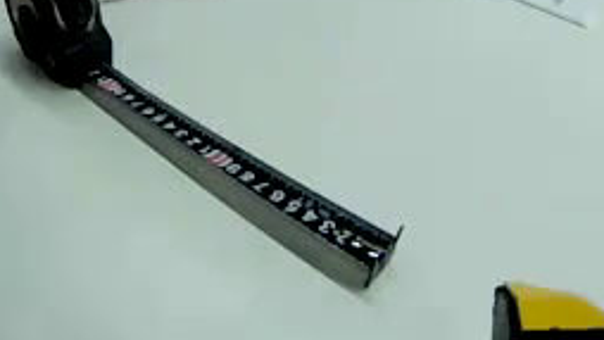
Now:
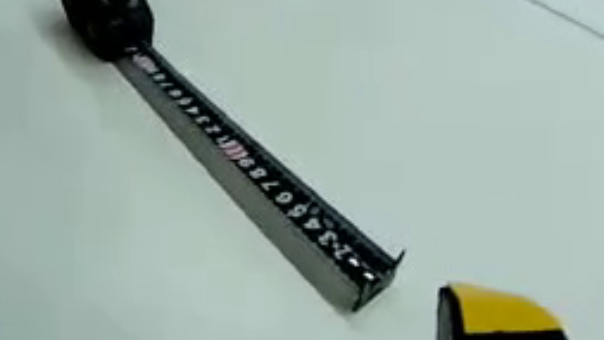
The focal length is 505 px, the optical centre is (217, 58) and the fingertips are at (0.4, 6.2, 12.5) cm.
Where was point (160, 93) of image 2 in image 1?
[133, 113]
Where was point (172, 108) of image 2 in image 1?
[147, 125]
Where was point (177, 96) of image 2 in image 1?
[150, 114]
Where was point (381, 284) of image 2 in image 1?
[385, 259]
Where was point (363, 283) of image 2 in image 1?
[371, 262]
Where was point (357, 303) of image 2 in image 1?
[367, 280]
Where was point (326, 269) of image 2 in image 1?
[332, 255]
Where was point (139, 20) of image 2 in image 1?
[96, 43]
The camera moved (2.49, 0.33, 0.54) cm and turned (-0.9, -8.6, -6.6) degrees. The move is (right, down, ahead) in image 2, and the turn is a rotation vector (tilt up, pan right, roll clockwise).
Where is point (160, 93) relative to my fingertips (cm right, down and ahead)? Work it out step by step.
In image 1: (133, 113)
Lens distortion: small
With the camera's turn undone = (133, 113) rotated by (0.9, 8.6, 6.6) degrees = (204, 99)
Shift in x = 204 - 160 = 44 px
Pixels from centre = 204 - 217 = -13 px
Depth = (focal length × move right - pixels from centre × move ahead) / shift = (505 × 2.49 - (-13) × 0.54) / 44 = (1257.45 - (-7.02)) / 44 = 1264.47 / 44 = 28.7 cm
Right of the camera = (x - centre x) × depth / focal length = (160 - 217) × 28.7 / 505 = -3.2 cm
Down from the camera = (y - centre y) × depth / focal length = (93 - 58) × 28.7 / 505 = 2.0 cm
From the fingertips = (right, down, depth) - fingertips = (-3.2, 2.0, 28.7) - (0.4, 6.2, 12.5) = (-3.6, -4.2, 16.2) cm
Between the fingers? no
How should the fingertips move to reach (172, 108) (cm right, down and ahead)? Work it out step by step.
In image 1: (147, 125)
Lens distortion: small
With the camera's turn undone = (147, 125) rotated by (0.9, 8.6, 6.6) degrees = (216, 112)
Shift in x = 216 - 172 = 44 px
Pixels from centre = 216 - 217 = -1 px
Depth = (focal length × move right - pixels from centre × move ahead) / shift = (505 × 2.49 - (-1) × 0.54) / 44 = (1257.45 - (-0.54)) / 44 = 1257.99 / 44 = 28.6 cm
Right of the camera = (x - centre x) × depth / focal length = (172 - 217) × 28.6 / 505 = -2.5 cm
Down from the camera = (y - centre y) × depth / focal length = (108 - 58) × 28.6 / 505 = 2.8 cm
From the fingertips = (right, down, depth) - fingertips = (-2.5, 2.8, 28.6) - (0.4, 6.2, 12.5) = (-2.9, -3.4, 16.1) cm
Between the fingers? no
